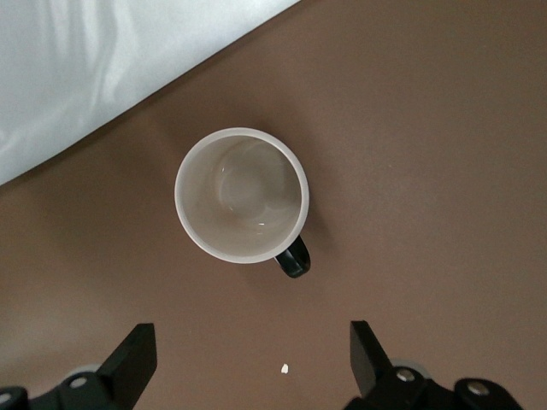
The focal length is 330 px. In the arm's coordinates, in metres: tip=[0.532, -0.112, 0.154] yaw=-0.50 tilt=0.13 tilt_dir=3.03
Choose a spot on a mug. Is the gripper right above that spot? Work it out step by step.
Mug: pixel (243, 195)
Spot straight below the gripper: (274, 265)
Error right in the picture ≈ -0.038 m
Error up in the picture ≈ 0.044 m
Picture right, in the arm's axes = (cos(yaw), sin(yaw)) = (cos(-0.50), sin(-0.50)) = (0.878, -0.479)
Picture up, in the arm's axes = (-sin(yaw), cos(yaw)) = (0.479, 0.878)
Move = error right * picture right + error up * picture up = -0.038 * (0.878, -0.479) + 0.044 * (0.479, 0.878) = (-0.012, 0.057) m
Goal = tip + move = (0.532, -0.112) + (-0.012, 0.057) = (0.520, -0.055) m
Distance to move = sqrt((-0.012)^2 + 0.057^2) = 0.058 m
Lined up (within 0.02 m)? 0.058 >= 0.02, so no
